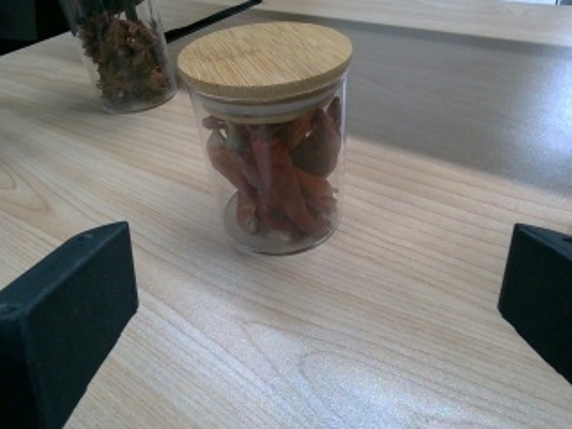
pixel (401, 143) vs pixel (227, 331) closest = pixel (227, 331)
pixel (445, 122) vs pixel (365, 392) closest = pixel (365, 392)
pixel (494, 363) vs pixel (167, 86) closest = pixel (494, 363)
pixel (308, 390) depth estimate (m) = 0.14
